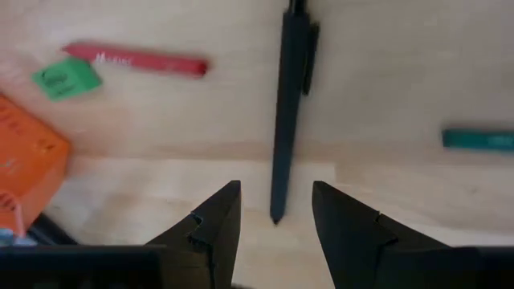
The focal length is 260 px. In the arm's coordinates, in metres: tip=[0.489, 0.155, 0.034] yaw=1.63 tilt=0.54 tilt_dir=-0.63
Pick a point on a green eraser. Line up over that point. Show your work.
Green eraser: at (68, 79)
Where the gripper would land: (300, 137)
Error right in the image ≈ -0.142 m
Error up in the image ≈ 0.010 m
Image right, in the arm's axes = (cos(yaw), sin(yaw)) = (cos(1.63), sin(1.63)) = (-0.059, 0.998)
Image up, in the arm's axes = (-sin(yaw), cos(yaw)) = (-0.998, -0.059)
Move = error right × image right + error up × image up = -0.142 × (-0.059, 0.998) + 0.010 × (-0.998, -0.059) = (-0.002, -0.142) m
Target = tip + move = (0.489, 0.155) + (-0.002, -0.142) = (0.487, 0.013) m
Length of the move = √((-0.002)² + (-0.142)²) = 0.142 m
Lined up before the move (within 0.02 m)? 0.142 ≥ 0.02, so no
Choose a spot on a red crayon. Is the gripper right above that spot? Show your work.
Red crayon: at (156, 61)
Where the gripper would land: (300, 137)
Error right in the image ≈ -0.073 m
Error up in the image ≈ 0.031 m
Image right, in the arm's axes = (cos(yaw), sin(yaw)) = (cos(1.63), sin(1.63)) = (-0.059, 0.998)
Image up, in the arm's axes = (-sin(yaw), cos(yaw)) = (-0.998, -0.059)
Move = error right × image right + error up × image up = -0.073 × (-0.059, 0.998) + 0.031 × (-0.998, -0.059) = (-0.027, -0.075) m
Target = tip + move = (0.489, 0.155) + (-0.027, -0.075) = (0.462, 0.080) m
Length of the move = √((-0.027)² + (-0.075)²) = 0.080 m
Lined up (within 0.02 m)? 0.080 ≥ 0.02, so no
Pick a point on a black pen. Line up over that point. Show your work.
Black pen: at (300, 31)
Where the gripper would land: (300, 137)
Error right in the image ≈ -0.006 m
Error up in the image ≈ 0.053 m
Image right, in the arm's axes = (cos(yaw), sin(yaw)) = (cos(1.63), sin(1.63)) = (-0.059, 0.998)
Image up, in the arm's axes = (-sin(yaw), cos(yaw)) = (-0.998, -0.059)
Move = error right × image right + error up × image up = -0.006 × (-0.059, 0.998) + 0.053 × (-0.998, -0.059) = (-0.053, -0.009) m
Target = tip + move = (0.489, 0.155) + (-0.053, -0.009) = (0.436, 0.146) m
Length of the move = √((-0.053)² + (-0.009)²) = 0.054 m
Lined up before the move (within 0.02 m)? 0.054 ≥ 0.02, so no
